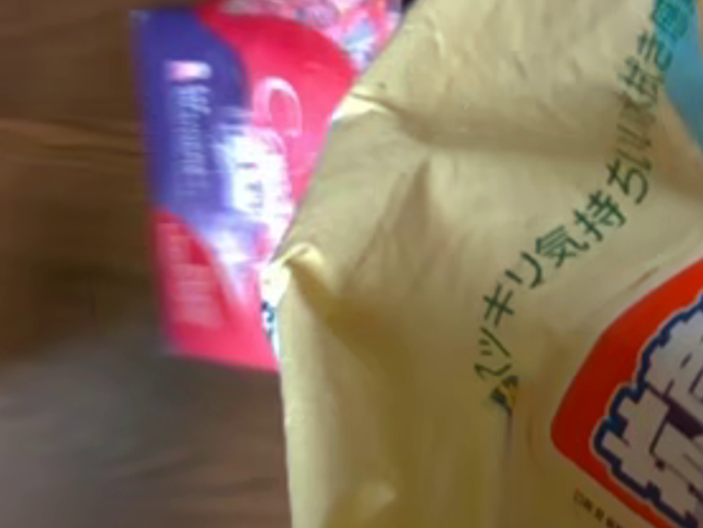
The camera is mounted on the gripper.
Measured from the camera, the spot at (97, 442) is 48.2 centimetres away.
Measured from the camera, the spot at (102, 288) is 44.2 centimetres away.
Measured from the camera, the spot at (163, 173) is 31.4 centimetres away.
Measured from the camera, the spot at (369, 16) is 24.7 centimetres away.
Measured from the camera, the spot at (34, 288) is 47.7 centimetres away.
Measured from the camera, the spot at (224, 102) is 28.4 centimetres away.
